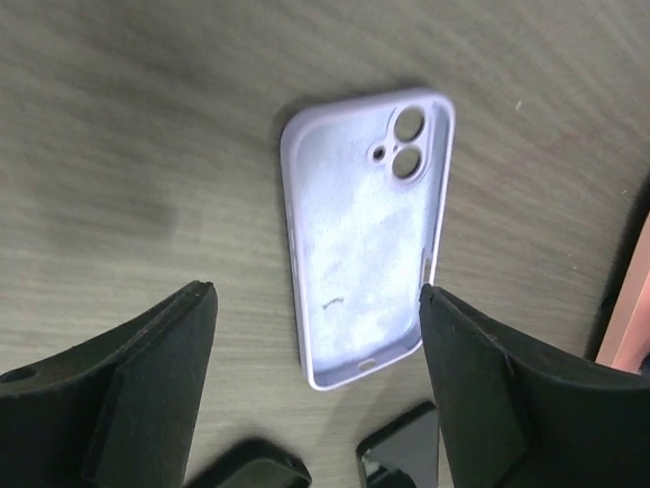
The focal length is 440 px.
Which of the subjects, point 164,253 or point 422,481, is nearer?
point 164,253

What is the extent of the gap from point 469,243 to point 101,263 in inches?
7.46

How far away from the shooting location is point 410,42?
16.9 cm

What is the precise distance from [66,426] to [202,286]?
3.23 inches

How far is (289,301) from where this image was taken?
210mm

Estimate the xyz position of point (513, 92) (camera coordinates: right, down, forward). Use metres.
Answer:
(0.090, -0.072, 0.208)

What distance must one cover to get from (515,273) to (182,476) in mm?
247

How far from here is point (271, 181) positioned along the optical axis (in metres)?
0.172

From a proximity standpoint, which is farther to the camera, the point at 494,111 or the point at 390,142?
the point at 494,111

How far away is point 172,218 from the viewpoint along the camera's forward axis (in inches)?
6.31

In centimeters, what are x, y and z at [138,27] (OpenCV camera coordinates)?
(-5.4, -6.2, 12.5)

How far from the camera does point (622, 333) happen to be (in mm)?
378

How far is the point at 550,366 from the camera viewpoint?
8.0 centimetres

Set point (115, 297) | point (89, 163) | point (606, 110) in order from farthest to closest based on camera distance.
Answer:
point (606, 110)
point (115, 297)
point (89, 163)

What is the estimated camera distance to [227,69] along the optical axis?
0.143 m

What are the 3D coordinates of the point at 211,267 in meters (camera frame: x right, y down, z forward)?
(-0.046, 0.009, 0.179)

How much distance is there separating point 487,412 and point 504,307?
0.238m

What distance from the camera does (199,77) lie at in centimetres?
14.0

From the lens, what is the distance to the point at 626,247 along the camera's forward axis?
35.7cm

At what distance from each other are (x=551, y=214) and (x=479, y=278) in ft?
0.204

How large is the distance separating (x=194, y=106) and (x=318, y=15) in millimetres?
52

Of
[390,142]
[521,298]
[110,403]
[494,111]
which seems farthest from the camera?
[521,298]

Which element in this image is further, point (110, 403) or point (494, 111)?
point (494, 111)
